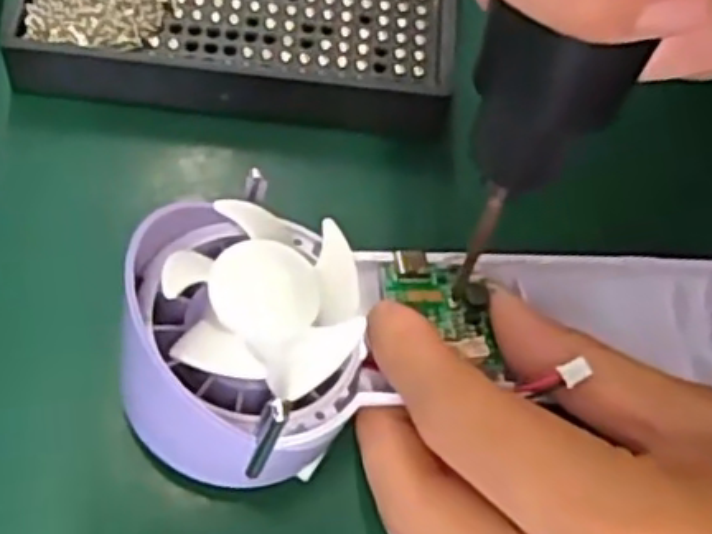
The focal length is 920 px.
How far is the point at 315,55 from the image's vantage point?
0.286 metres

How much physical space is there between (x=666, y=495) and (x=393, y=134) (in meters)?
0.152

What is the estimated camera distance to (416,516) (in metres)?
0.208

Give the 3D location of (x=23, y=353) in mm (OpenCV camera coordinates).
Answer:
(-163, 43, 441)

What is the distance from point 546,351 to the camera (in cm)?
23.0

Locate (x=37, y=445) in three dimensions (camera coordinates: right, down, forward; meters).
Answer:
(-0.155, 0.088, 0.439)

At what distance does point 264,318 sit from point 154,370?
33 millimetres

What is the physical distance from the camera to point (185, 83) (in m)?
0.274

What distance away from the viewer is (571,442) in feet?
0.601

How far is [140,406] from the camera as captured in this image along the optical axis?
0.226m

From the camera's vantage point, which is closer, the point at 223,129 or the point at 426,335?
the point at 426,335

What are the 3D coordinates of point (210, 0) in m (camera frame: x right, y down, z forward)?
(-0.046, -0.085, 0.289)

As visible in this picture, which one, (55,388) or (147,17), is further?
(55,388)

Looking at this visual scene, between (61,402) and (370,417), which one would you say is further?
(61,402)

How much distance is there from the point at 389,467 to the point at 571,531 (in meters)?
0.055

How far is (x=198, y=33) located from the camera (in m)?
0.284

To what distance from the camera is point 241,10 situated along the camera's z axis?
0.946 ft

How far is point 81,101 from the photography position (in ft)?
0.930

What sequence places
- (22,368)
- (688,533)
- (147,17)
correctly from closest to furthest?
1. (688,533)
2. (147,17)
3. (22,368)

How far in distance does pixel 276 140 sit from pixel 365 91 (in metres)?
0.035

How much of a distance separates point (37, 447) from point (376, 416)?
270mm

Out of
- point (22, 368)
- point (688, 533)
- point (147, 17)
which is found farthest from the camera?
point (22, 368)

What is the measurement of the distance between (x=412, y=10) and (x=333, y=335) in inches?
5.21
